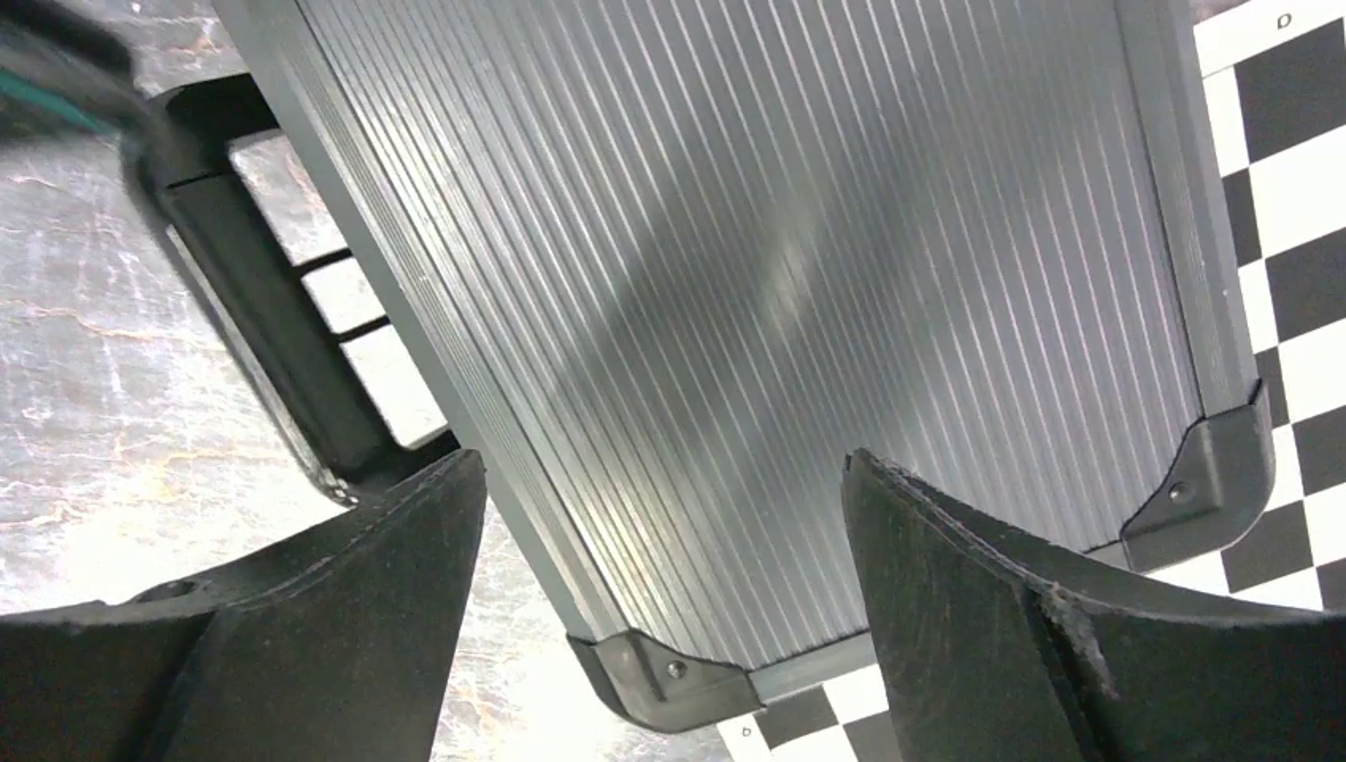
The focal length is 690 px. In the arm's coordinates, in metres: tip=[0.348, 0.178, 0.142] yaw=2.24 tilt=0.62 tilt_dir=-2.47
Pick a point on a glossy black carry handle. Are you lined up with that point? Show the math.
Glossy black carry handle: at (245, 281)
Spot straight below the gripper: (664, 412)
Offset right in the image ≈ -0.119 m
Offset up in the image ≈ 0.033 m
Image right, in the arm's axes = (cos(yaw), sin(yaw)) = (cos(2.24), sin(2.24)) = (-0.620, 0.784)
Image up, in the arm's axes = (-sin(yaw), cos(yaw)) = (-0.784, -0.620)
Move = offset right × image right + offset up × image up = -0.119 × (-0.620, 0.784) + 0.033 × (-0.784, -0.620) = (0.048, -0.114) m
Target = tip + move = (0.348, 0.178) + (0.048, -0.114) = (0.396, 0.064) m
Length of the move = √(0.048² + (-0.114)²) = 0.124 m
Lined up (within 0.02 m)? 0.124 ≥ 0.02, so no
